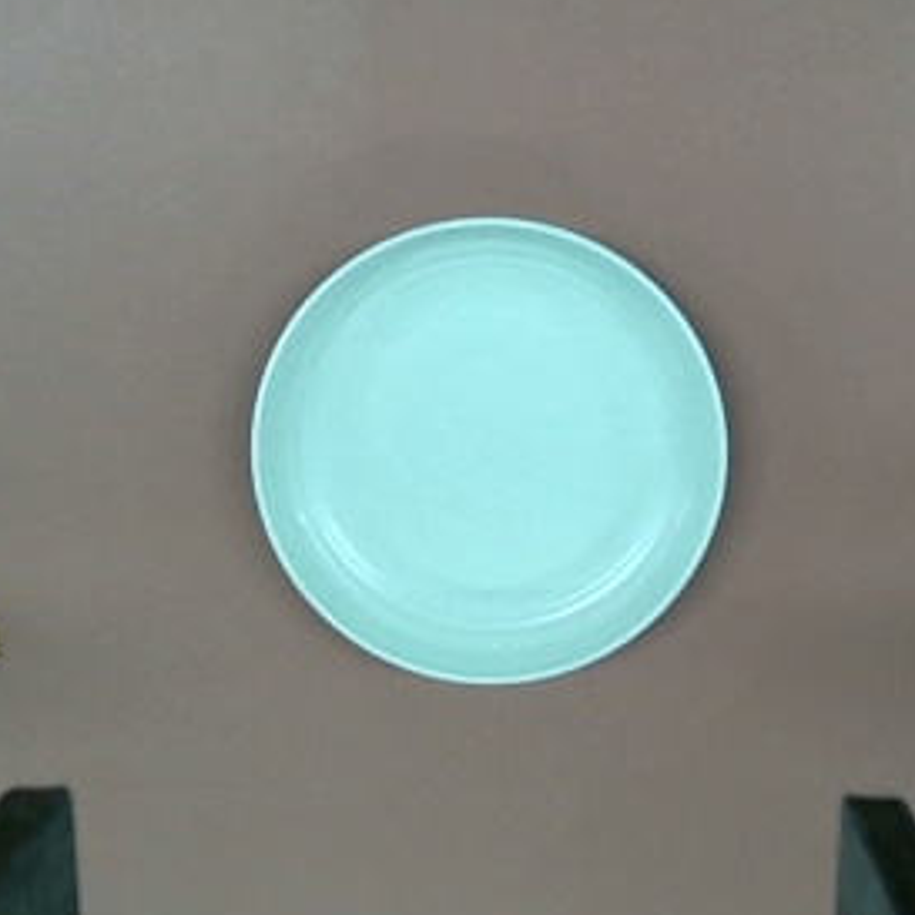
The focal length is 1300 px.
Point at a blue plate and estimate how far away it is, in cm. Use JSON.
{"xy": [491, 413], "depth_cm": 56.1}
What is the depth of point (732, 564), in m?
0.571
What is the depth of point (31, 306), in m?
0.563
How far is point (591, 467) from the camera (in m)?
0.563
